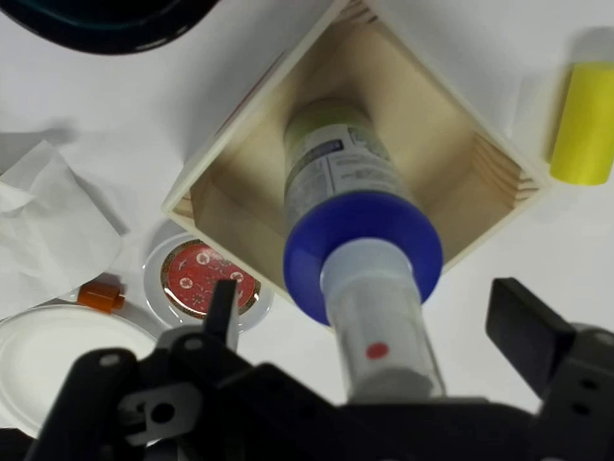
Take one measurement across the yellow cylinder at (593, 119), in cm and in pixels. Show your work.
Real span: about 6.3 cm
Endpoints: (578, 184), (608, 62)
Apparent span = sqrt((608 - 578)^2 + (184 - 62)^2) = 126 px
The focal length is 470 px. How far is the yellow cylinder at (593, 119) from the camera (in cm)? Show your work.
Distance from the camera = focal length * real span / apparent span = 470 * 6.3 / 126 = 23.5 cm
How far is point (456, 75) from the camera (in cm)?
25.8
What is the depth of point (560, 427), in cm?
7.8
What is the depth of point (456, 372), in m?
0.369
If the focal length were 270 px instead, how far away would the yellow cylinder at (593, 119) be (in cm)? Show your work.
Distance from the camera = focal length * real span / apparent span = 270 * 6.3 / 126 = 13.5 cm
